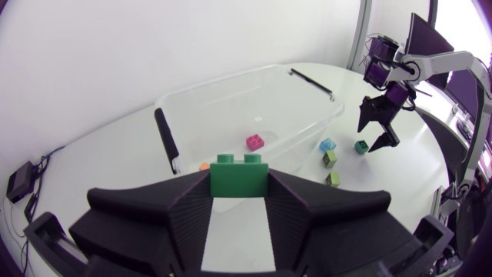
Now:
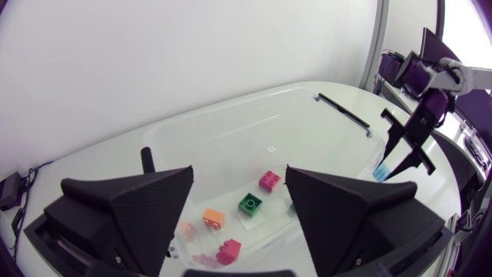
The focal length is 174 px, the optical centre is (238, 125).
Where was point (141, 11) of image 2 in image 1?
[143, 8]
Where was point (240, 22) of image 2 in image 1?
[229, 13]
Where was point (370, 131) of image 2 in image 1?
[332, 96]
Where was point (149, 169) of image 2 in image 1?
[162, 120]
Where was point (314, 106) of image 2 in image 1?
[287, 79]
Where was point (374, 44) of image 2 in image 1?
[359, 30]
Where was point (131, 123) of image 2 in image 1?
[136, 105]
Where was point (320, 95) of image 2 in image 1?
[292, 70]
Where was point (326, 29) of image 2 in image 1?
[311, 15]
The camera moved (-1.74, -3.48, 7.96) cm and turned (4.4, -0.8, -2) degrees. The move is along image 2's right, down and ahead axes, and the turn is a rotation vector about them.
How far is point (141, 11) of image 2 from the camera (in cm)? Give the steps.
Match in image 1: (143, 8)
Lens distortion: too large to triangulate
Estimated depth ~ 31.9 cm
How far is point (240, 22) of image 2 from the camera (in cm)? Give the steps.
Match in image 1: (229, 13)
Lens distortion: too large to triangulate
Estimated depth ~ 48.4 cm
